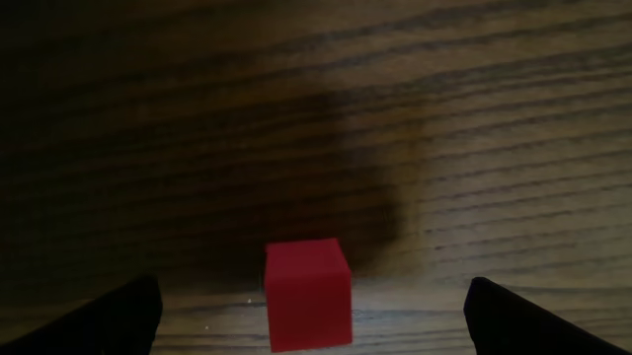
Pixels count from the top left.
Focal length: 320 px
Roughly how far is the red cube at (308,294) from the wooden table at (445,117) in the actual scene? Use centimeters. Tell me briefly. Answer: Just about 7.9 cm.
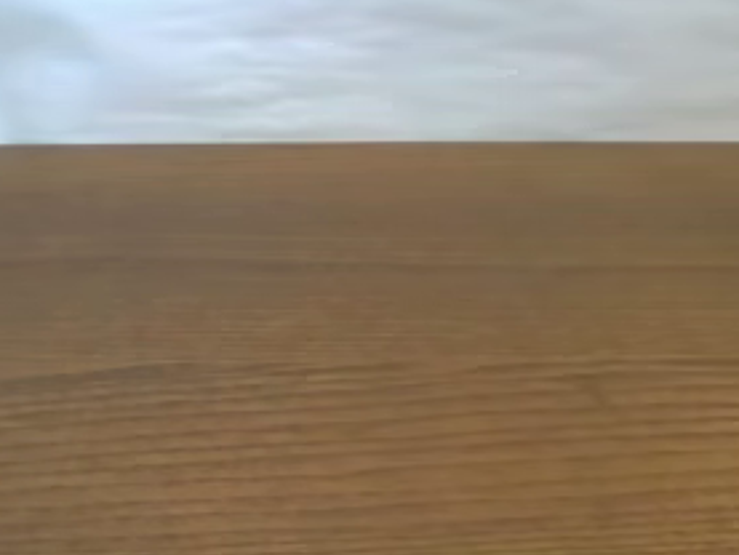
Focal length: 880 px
Roughly how far is pixel (313,529) from pixel (308,140) in the actual scene? Use centimeters. Tell me briefly. Answer: Just about 37.0 cm.
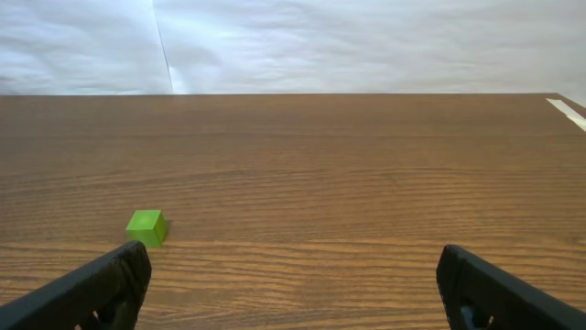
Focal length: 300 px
Roughly how far is pixel (208,222) from the green cube at (147,225) in the actual scene? Use centimeters. Tell me briefly. Answer: Just about 6.1 cm.
